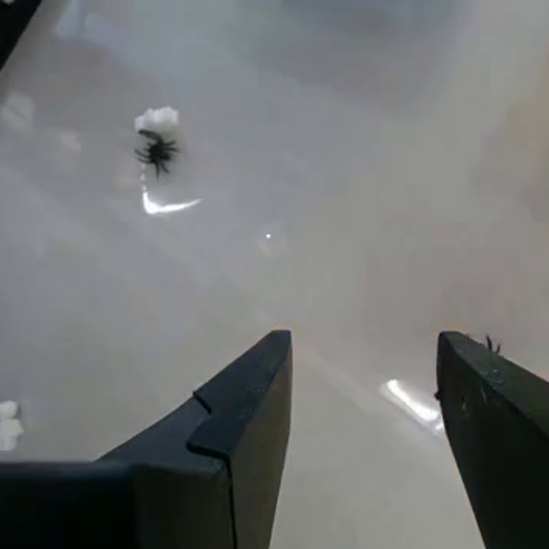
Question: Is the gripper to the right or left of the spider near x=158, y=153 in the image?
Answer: Right.

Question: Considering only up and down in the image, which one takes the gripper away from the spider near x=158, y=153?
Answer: Down.

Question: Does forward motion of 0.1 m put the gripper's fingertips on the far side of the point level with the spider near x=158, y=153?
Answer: No.

